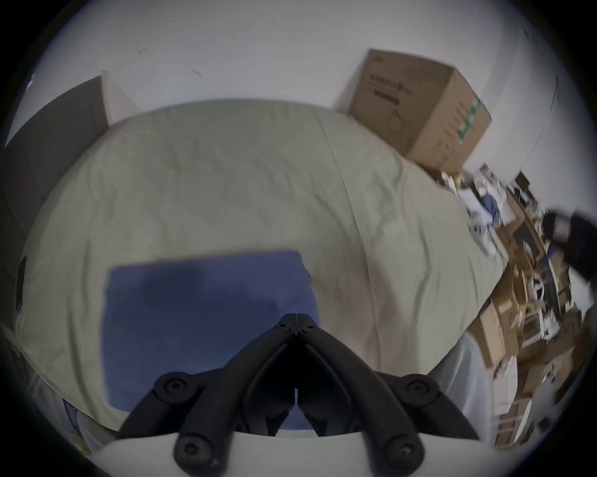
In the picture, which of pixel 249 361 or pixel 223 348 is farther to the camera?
pixel 223 348

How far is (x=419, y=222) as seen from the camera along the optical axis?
33.2cm

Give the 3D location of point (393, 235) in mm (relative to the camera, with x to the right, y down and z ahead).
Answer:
(165, -7, 281)

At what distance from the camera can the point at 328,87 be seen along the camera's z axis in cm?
79.1

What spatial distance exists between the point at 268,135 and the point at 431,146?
690mm

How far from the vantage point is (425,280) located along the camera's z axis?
0.239 metres

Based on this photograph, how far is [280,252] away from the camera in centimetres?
21.3

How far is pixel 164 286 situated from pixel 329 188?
11.80 inches

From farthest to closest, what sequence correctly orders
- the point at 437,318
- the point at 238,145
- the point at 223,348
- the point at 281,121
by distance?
the point at 281,121 > the point at 238,145 > the point at 437,318 > the point at 223,348

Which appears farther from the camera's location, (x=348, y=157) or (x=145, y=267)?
(x=348, y=157)

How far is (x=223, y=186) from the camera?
0.263 m

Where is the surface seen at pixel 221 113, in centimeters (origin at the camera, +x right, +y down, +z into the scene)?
(-28.0, -45.7, 49.5)

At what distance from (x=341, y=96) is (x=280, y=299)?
3.955 feet

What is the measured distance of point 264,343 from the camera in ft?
0.246

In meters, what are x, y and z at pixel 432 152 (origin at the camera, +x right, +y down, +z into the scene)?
(0.614, -0.397, 0.594)

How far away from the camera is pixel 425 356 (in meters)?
0.164

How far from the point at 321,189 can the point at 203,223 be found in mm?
205

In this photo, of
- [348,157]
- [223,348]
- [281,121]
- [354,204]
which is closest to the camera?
[223,348]

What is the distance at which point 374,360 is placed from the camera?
0.513ft

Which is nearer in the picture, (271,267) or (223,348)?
(223,348)

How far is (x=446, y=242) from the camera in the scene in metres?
0.325

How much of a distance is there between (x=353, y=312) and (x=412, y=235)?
0.212 metres

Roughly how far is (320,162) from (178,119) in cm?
53.8
